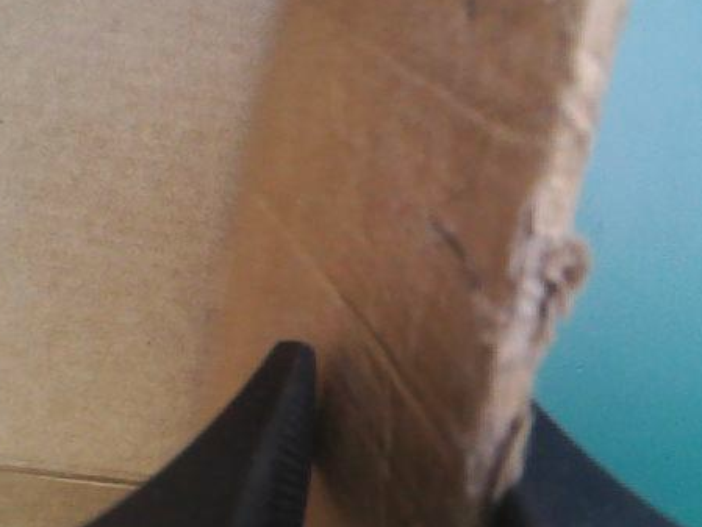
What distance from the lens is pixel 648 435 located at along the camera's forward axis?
0.674ft

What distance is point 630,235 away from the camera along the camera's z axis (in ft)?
0.64

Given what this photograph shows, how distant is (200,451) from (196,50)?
0.11m

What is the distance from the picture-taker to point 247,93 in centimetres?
17.5

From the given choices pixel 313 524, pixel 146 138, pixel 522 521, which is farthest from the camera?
pixel 146 138

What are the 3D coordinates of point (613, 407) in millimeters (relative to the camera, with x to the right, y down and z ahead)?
(68, 37, 204)

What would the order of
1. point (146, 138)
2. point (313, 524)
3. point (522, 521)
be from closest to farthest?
1. point (522, 521)
2. point (313, 524)
3. point (146, 138)

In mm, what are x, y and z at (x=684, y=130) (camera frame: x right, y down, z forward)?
(82, -33, 187)

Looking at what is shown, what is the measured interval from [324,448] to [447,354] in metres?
0.04

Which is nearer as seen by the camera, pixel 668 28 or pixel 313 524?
pixel 313 524

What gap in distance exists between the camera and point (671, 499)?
0.21 meters

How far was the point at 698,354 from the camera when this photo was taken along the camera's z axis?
0.657ft

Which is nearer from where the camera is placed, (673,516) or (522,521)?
(522,521)

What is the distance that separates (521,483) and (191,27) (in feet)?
0.43

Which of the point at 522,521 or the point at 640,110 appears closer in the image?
the point at 522,521

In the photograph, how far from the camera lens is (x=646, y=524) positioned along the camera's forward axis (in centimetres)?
7.5

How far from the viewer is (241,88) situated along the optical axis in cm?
17.6

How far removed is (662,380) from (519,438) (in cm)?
13.0

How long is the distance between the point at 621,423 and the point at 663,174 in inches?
2.58

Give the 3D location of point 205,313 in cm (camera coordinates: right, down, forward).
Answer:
(-3.5, 1.2, 18.8)

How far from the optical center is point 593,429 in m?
0.20

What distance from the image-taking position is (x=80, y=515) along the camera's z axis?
0.661 feet

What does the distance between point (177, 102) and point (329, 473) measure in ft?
0.31
